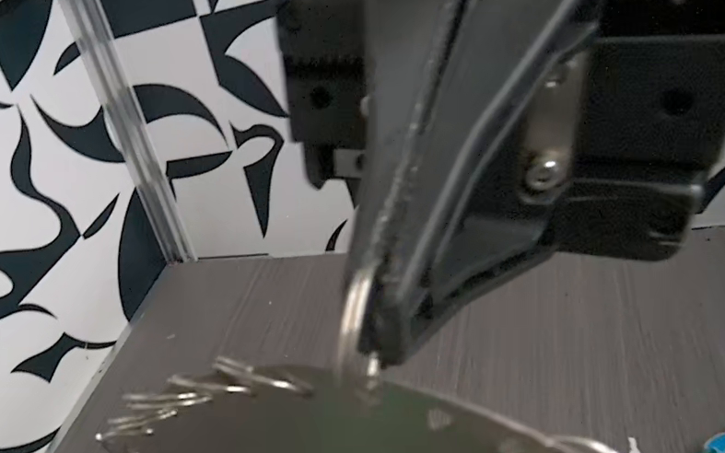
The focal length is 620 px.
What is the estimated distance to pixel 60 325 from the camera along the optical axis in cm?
69.3

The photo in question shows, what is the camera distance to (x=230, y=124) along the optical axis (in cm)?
83.7

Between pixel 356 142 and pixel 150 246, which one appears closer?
pixel 356 142

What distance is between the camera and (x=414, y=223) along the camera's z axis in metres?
0.107

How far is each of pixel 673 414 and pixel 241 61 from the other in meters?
0.566

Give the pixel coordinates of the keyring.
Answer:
[422,430]

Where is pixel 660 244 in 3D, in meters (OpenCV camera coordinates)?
(0.065, 0.006, 0.165)

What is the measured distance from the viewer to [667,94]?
158 mm

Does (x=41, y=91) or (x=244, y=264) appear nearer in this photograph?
(x=41, y=91)

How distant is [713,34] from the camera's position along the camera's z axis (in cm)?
15.2

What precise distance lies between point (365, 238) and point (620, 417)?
0.510 m

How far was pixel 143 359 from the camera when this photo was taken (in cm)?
72.3

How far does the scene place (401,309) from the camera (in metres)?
0.102

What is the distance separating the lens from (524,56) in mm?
125

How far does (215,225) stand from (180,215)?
0.189 feet

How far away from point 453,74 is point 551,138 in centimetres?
3.9

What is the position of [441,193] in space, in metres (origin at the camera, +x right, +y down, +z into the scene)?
(0.012, -0.004, 0.111)

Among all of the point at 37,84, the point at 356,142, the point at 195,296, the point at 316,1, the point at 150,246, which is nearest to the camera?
the point at 316,1
